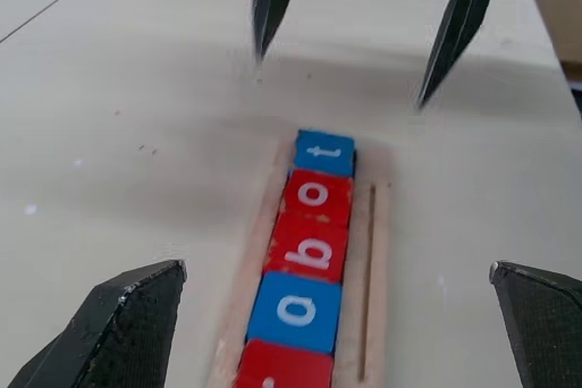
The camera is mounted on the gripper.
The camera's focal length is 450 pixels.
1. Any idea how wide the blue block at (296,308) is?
Approximately 3 centimetres.
